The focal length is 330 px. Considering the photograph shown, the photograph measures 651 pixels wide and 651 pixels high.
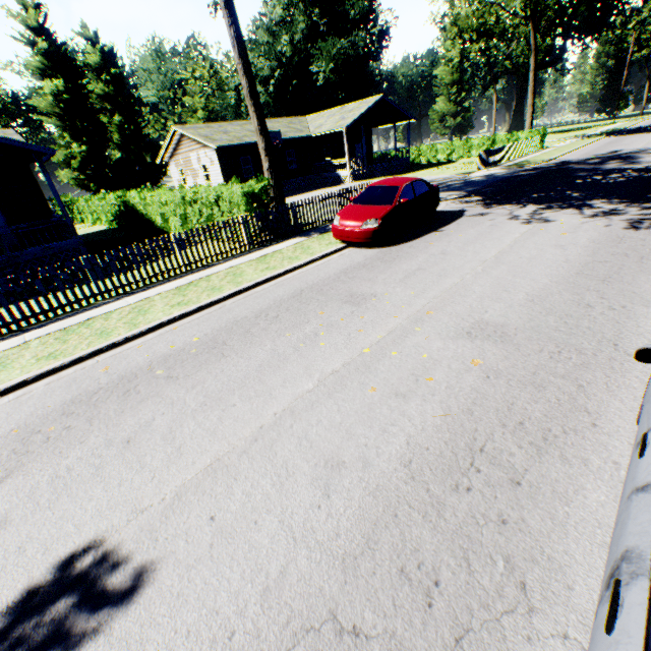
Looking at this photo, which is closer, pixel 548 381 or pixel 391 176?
pixel 548 381

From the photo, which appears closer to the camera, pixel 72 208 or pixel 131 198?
pixel 131 198

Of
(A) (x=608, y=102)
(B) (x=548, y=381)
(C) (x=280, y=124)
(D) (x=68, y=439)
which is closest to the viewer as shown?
(B) (x=548, y=381)

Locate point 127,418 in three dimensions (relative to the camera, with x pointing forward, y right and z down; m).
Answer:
(4.50, -2.74, 1.29)

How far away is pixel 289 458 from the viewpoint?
3.50 m

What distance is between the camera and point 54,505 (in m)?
3.41

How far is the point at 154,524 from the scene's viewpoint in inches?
120

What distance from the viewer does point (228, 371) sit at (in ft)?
17.0

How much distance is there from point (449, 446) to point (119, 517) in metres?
3.34

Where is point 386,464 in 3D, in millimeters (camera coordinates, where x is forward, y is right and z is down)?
(3262, 606, 1391)

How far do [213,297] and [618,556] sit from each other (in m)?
7.91

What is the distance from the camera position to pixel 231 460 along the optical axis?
3.59 m

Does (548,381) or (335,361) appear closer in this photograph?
(548,381)

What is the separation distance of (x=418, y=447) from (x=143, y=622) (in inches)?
105

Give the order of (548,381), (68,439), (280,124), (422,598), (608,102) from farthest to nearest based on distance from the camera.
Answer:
(608,102)
(280,124)
(68,439)
(548,381)
(422,598)

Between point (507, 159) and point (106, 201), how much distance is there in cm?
3210

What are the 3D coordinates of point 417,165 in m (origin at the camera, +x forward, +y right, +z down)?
(38.12, 10.78, -18.76)

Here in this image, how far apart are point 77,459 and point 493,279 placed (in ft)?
24.9

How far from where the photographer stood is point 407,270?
8.02 m

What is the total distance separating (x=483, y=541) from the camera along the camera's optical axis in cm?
253

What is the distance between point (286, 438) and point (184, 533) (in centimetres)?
129

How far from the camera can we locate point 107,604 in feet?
8.28

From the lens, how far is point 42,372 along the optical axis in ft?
19.3
